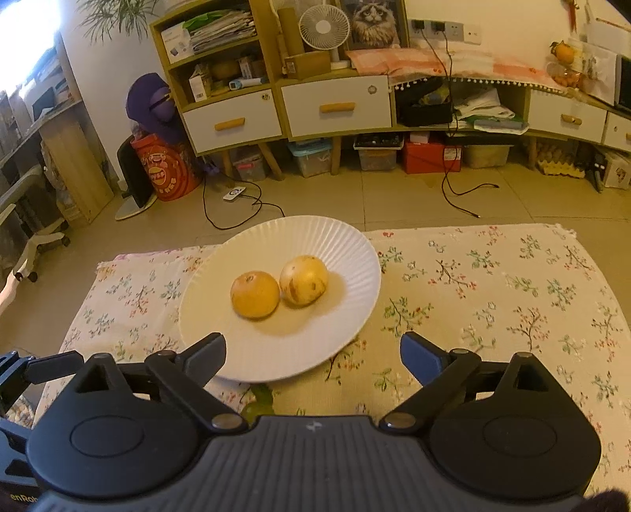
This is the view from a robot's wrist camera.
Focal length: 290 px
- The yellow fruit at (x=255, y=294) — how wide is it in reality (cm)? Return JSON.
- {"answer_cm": 5.0}
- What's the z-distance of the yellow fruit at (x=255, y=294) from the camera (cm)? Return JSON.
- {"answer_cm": 28.3}
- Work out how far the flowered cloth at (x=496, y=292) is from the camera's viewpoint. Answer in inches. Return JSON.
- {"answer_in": 10.6}
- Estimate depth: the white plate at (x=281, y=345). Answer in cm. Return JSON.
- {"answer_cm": 25.8}
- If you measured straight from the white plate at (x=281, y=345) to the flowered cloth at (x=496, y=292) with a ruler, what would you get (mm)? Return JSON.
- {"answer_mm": 230}
